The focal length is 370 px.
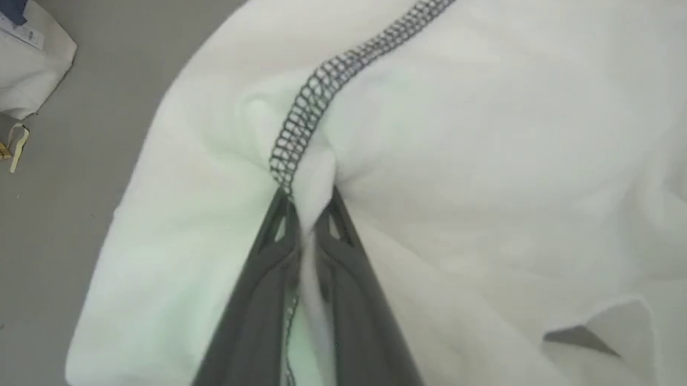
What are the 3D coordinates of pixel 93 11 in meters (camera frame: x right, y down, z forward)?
(-0.734, -0.535, 0.947)

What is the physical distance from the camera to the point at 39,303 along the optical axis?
0.704m

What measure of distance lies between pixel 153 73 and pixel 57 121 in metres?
0.327

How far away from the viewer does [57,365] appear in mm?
636

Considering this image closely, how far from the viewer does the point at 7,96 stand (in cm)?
80.5

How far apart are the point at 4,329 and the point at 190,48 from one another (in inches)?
29.60

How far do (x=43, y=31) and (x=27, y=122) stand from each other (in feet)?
0.869

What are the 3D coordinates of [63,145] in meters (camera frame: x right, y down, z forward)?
(-0.702, -0.117, 0.822)

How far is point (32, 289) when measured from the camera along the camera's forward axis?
0.720 m

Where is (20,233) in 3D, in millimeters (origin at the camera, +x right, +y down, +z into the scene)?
(-776, 101, 781)

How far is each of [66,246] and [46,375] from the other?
255 mm

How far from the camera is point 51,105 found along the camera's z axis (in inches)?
34.73

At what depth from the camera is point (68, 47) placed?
0.878 m

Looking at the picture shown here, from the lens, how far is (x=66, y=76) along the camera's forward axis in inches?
35.25

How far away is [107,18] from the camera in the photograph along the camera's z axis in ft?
2.997

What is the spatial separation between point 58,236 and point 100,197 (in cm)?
13.8

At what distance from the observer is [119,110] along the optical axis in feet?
2.603
